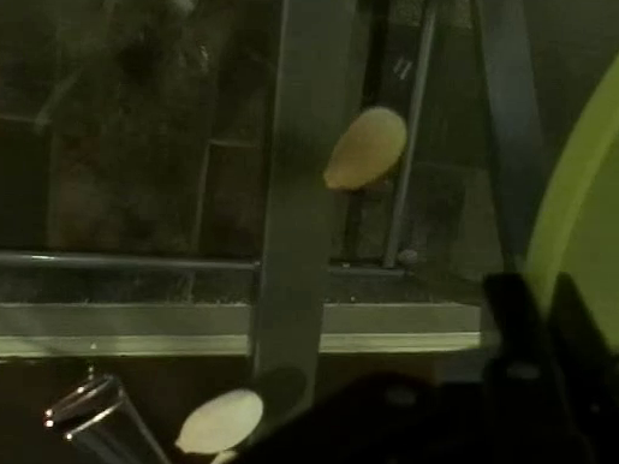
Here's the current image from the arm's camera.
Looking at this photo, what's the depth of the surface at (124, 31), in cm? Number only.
89
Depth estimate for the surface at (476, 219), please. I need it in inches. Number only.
39
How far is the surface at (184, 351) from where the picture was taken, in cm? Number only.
94
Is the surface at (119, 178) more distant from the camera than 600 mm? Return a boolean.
True
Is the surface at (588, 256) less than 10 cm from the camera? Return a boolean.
False
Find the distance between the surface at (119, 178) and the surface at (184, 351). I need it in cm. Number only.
19
